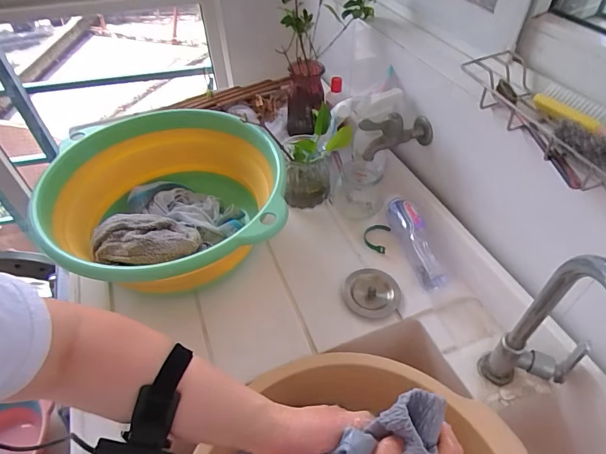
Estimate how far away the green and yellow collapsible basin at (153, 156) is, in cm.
63.2
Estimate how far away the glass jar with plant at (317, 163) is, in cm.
72.0
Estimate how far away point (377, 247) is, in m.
0.68
